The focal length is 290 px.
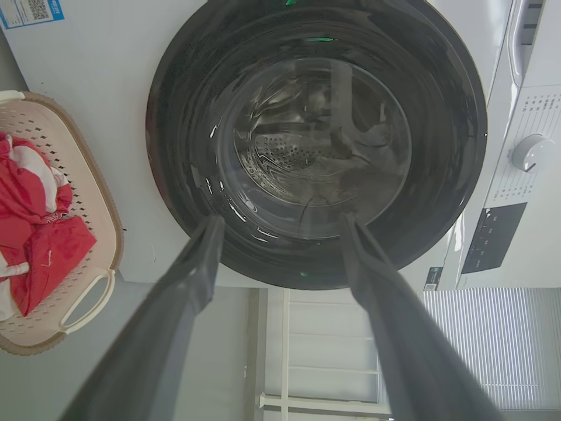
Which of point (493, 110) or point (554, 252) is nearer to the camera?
point (493, 110)

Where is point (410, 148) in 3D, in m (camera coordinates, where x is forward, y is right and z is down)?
(0.417, 0.194, -0.092)

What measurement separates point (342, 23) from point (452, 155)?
0.23 metres

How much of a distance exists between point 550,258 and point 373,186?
1.339ft

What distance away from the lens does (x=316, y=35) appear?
34.7cm

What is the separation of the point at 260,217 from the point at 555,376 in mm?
2178

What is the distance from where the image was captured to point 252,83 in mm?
409

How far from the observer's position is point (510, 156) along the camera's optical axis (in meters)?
0.42

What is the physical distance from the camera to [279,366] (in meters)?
2.03

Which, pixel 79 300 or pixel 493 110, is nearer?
pixel 493 110

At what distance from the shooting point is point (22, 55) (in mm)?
428

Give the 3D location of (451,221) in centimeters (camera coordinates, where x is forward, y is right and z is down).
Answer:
(42.6, 26.1, 1.7)

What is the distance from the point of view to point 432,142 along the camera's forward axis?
0.39 meters

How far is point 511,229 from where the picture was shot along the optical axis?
49.2 cm

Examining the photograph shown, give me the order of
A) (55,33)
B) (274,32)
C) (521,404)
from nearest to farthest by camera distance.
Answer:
1. (274,32)
2. (55,33)
3. (521,404)

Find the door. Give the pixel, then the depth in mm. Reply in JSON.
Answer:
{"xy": [447, 129], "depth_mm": 371}

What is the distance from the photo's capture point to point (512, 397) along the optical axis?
1591 millimetres

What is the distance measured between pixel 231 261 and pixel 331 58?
37.2 cm
